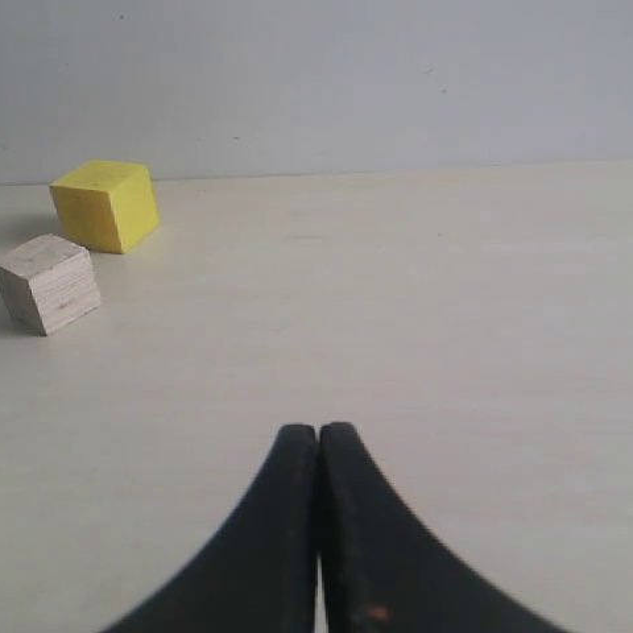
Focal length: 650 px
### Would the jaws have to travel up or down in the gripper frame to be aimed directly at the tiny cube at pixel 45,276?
Down

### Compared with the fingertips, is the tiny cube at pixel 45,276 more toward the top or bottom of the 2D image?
Top

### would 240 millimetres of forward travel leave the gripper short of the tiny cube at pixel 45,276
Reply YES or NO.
YES

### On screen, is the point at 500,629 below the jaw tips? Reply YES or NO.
YES

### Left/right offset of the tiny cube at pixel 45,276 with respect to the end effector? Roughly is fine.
Left: 182 millimetres

